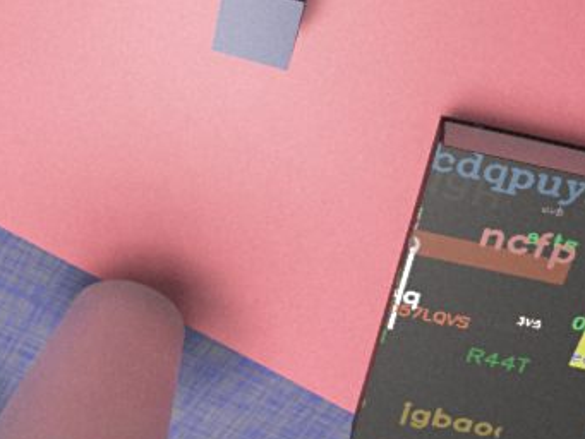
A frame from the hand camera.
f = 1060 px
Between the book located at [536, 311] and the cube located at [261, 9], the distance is 184 millimetres.
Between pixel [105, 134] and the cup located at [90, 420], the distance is 121 millimetres.
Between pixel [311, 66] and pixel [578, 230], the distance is 130 millimetres.
